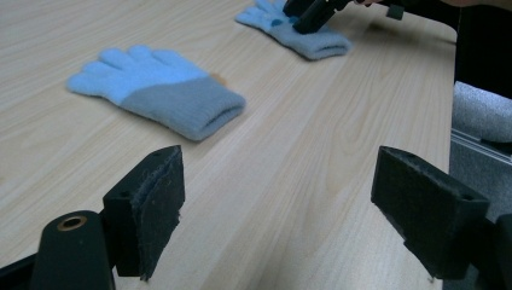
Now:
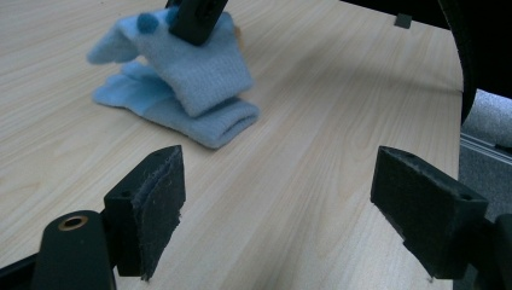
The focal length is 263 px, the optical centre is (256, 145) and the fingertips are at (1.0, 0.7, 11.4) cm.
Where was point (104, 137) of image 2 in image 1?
[78, 128]
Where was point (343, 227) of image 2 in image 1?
[331, 224]
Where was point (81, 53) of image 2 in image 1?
[56, 38]
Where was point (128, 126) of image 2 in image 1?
[105, 116]
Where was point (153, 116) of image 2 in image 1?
[132, 106]
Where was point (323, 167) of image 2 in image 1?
[311, 161]
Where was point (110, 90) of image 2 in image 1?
[86, 77]
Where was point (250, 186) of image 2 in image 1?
[234, 181]
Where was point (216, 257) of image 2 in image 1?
[197, 257]
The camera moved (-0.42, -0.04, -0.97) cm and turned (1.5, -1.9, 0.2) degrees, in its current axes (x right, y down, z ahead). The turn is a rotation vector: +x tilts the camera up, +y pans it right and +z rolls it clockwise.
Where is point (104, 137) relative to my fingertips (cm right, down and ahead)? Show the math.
Match in image 1: (78, 128)
Lens distortion: small, but the point shifts too little to triangulate reliably
Estimated depth ≈ 19.2 cm
Right of the camera = (x − centre x) × depth / focal length = (104 − 256) × 19.2 / 263 = -11.1 cm
Down from the camera = (y − centre y) × depth / focal length = (137 − 145) × 19.2 / 263 = -0.6 cm
Offset = (right, down, depth) − fingertips = (-11.1, -0.6, 19.2) − (1.0, 0.7, 11.4) = (-12.1, -1.3, 7.8) cm
Between the fingers? no
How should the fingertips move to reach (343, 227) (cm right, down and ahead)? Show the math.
Match in image 1: (331, 224)
Lens distortion: small
Corrected for the turn = (331, 224) rotated by (-1.5, 1.9, -0.2) degrees = (341, 232)
Parallax in y = 232 − 227 = 5 px, too small to triangulate
Estimated depth ≈ 15.9 cm
Right of the camera = (x − centre x) × depth / focal length = (343 − 256) × 15.9 / 263 = 5.3 cm
Down from the camera = (y − centre y) × depth / focal length = (227 − 145) × 15.9 / 263 = 5.0 cm
Offset = (right, down, depth) − fingertips = (5.3, 5.0, 15.9) − (1.0, 0.7, 11.4) = (4.3, 4.3, 4.5) cm
Between the fingers? no
